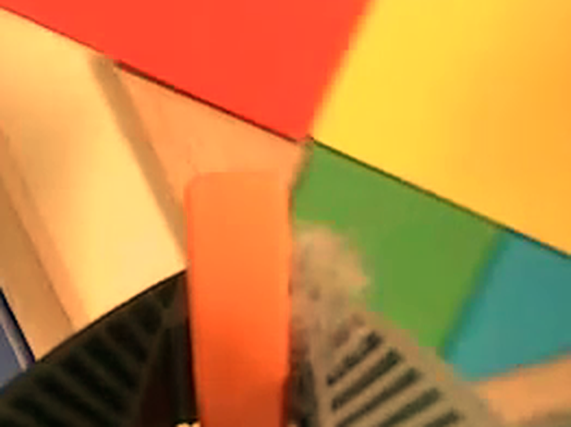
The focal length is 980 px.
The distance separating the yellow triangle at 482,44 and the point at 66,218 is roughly 3 inches.
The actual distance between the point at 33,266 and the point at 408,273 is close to 3 inches.
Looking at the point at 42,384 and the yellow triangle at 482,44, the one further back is the yellow triangle at 482,44.
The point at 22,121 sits 7 inches from the camera.
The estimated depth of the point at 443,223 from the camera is 7 inches.
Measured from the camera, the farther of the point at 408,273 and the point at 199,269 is the point at 408,273.
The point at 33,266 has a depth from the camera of 7 inches.
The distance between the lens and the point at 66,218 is 7 inches.
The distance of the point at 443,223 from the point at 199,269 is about 3 inches.
